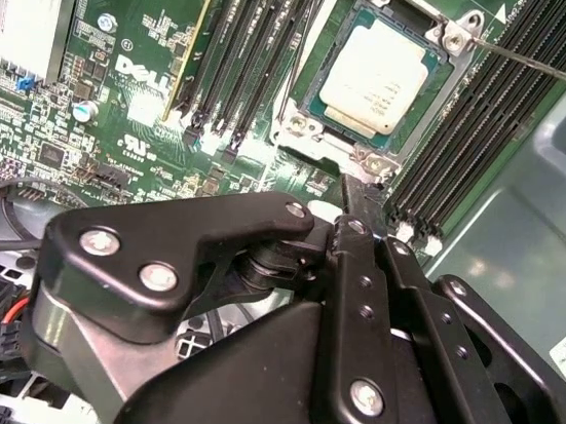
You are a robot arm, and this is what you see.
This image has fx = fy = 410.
need width of the cpu
(Unit: millimetres) Roughly is fine. Answer in a sentence.
=> I'd say 43 mm.
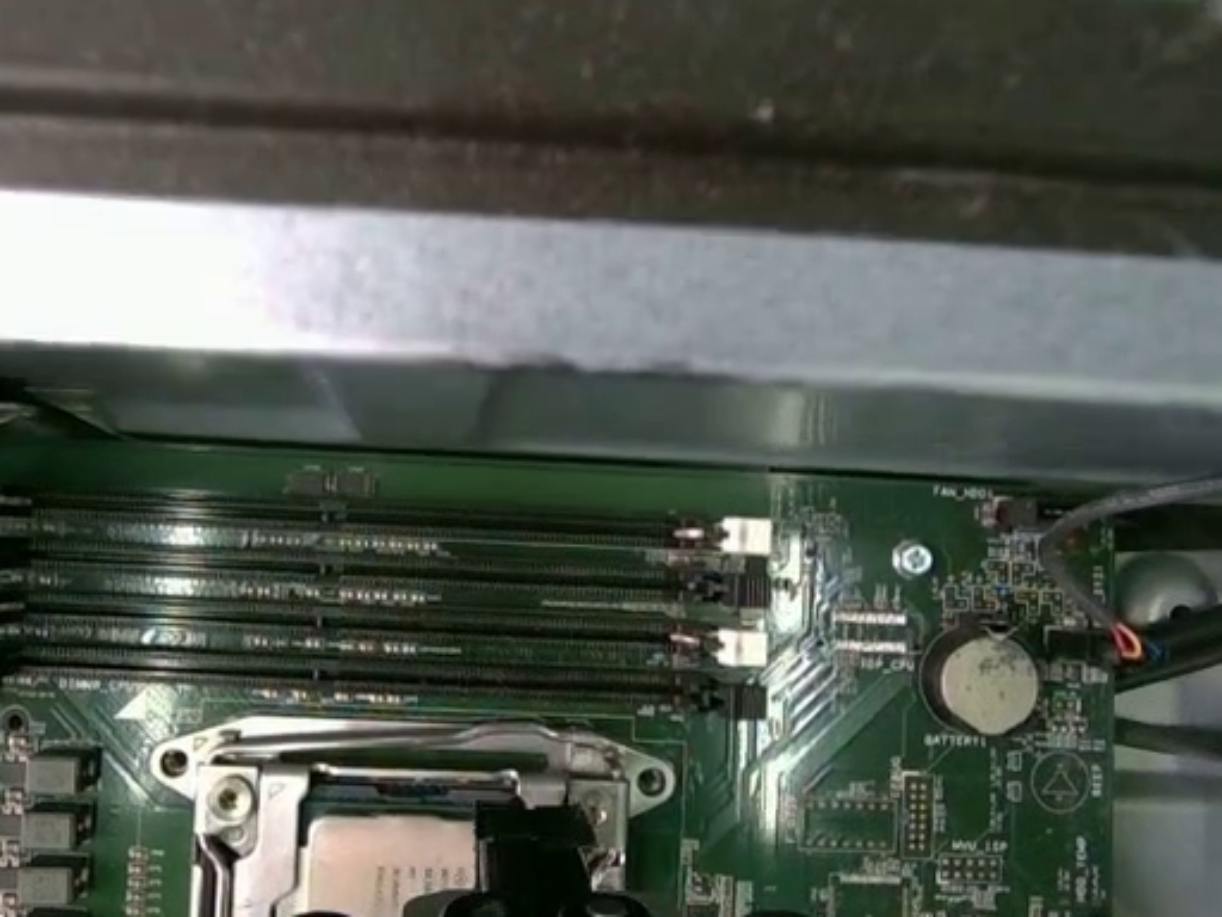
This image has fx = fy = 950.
need width of the battery
(Unit: millimetres) Roughly is fine. Answer in a sentence.
=> I'd say 23 mm.
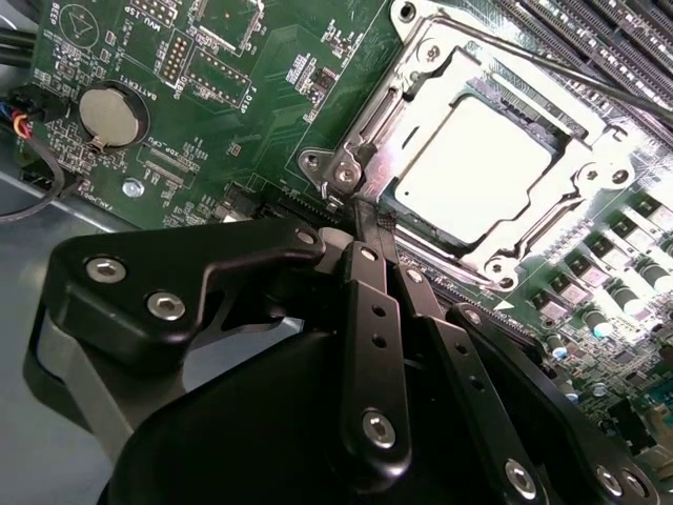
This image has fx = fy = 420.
need width of the coin battery
(Unit: millimetres) Roughly is fine. Answer in a sentence.
=> I'd say 22 mm.
